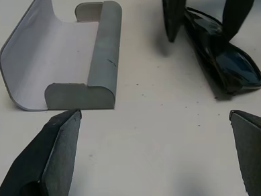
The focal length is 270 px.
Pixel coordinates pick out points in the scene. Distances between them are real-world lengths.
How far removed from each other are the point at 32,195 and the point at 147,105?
14.5 cm

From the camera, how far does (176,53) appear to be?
264 millimetres

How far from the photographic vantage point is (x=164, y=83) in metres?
0.232

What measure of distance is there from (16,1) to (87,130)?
276mm

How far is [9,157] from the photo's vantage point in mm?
185

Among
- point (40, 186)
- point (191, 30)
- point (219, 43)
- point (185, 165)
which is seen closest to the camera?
point (40, 186)

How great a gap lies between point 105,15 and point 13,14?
15.2cm

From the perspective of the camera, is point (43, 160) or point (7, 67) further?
point (7, 67)

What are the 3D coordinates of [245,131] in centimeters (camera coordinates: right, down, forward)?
(4.6, 1.3, 10.5)

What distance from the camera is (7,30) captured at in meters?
0.317

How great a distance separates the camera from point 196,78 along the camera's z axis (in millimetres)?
234

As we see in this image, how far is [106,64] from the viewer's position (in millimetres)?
219

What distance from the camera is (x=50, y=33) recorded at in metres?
0.290

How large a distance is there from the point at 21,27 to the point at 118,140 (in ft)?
0.409

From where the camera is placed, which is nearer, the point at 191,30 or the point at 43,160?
the point at 43,160

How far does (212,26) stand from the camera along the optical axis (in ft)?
0.872

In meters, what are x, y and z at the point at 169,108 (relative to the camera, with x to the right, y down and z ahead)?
(0.031, 0.009, 0.210)
